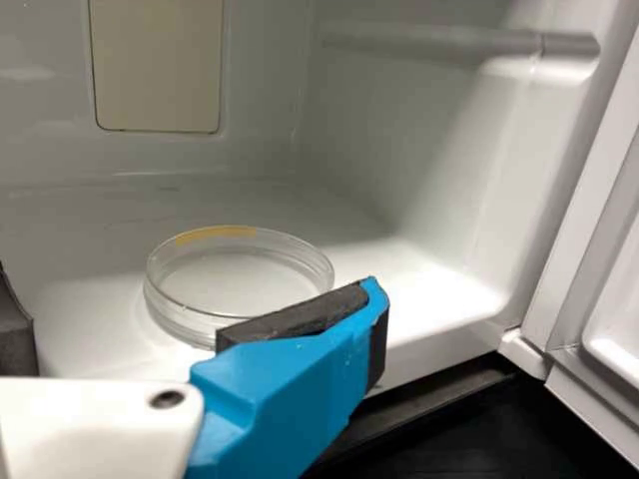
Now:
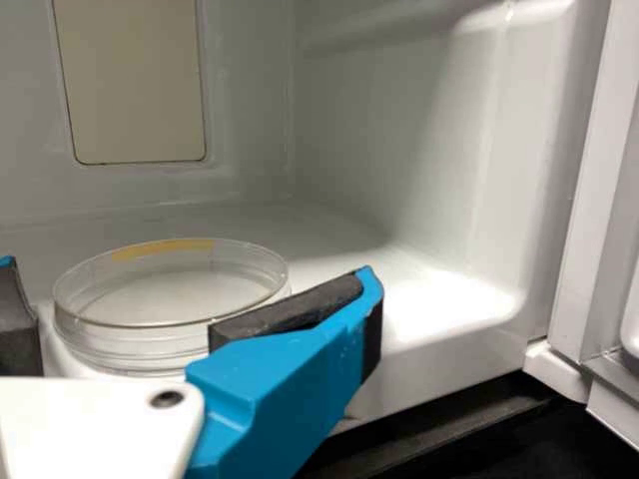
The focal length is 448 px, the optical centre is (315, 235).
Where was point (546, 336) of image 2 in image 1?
[520, 326]
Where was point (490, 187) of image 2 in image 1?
[494, 206]
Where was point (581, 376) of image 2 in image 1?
[544, 360]
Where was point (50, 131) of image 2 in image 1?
[74, 94]
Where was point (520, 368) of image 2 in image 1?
[495, 350]
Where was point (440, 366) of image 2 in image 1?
[441, 348]
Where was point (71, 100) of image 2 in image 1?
[97, 65]
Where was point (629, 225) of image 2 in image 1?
[601, 256]
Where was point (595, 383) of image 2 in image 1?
[555, 367]
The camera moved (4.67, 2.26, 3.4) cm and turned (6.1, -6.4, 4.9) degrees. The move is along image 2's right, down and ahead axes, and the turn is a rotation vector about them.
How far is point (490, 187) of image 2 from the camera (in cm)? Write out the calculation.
Match in image 1: (494, 206)
Lens distortion: small
With the camera's turn undone = (494, 206) rotated by (-6.1, 6.4, -4.9) degrees = (553, 235)
Disparity in x = 553 - 490 = 63 px
Pixels from centre = 553 - 315 = 238 px
Depth = (focal length × move right - pixels from centre × move ahead) / disparity = (448 × 4.67 - 238 × 3.4) / 63 = (2092.16 - 809.2) / 63 = 1282.96 / 63 = 20.4 cm
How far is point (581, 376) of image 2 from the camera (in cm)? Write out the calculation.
Match in image 1: (544, 360)
Lens distortion: small
With the camera's turn undone = (544, 360) rotated by (-6.1, 6.4, -4.9) degrees = (635, 399)
Disparity in x = 635 - 581 = 54 px
Pixels from centre = 635 - 315 = 320 px
Depth = (focal length × move right - pixels from centre × move ahead) / disparity = (448 × 4.67 - 320 × 3.4) / 54 = (2092.16 - 1088) / 54 = 1004.16 / 54 = 18.6 cm
